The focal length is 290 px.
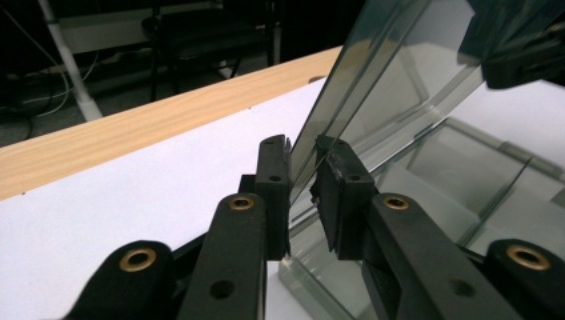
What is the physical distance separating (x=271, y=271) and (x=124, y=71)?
1.836 metres

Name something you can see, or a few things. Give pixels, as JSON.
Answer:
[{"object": "thin lid", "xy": [385, 86]}]

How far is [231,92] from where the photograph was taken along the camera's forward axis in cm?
37.3

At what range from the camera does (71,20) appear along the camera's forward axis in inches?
46.06

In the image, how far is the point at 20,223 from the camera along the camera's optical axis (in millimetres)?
187

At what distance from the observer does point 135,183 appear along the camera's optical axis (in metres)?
0.221

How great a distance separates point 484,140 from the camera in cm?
23.2

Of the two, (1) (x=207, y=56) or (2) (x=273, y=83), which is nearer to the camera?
(2) (x=273, y=83)

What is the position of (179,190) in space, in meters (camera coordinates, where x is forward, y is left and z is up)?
(0.219, 0.078, -0.023)

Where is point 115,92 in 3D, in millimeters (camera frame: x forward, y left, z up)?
(1496, 870, 351)

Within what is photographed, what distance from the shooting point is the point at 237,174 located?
0.236 meters

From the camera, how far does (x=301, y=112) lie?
309mm

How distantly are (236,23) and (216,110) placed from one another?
95.3cm

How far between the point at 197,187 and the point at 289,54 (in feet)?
4.866

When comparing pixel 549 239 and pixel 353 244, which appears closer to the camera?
pixel 353 244

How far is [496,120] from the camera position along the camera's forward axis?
32.8 centimetres

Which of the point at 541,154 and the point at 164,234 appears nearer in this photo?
the point at 164,234

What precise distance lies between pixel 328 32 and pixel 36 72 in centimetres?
145.9
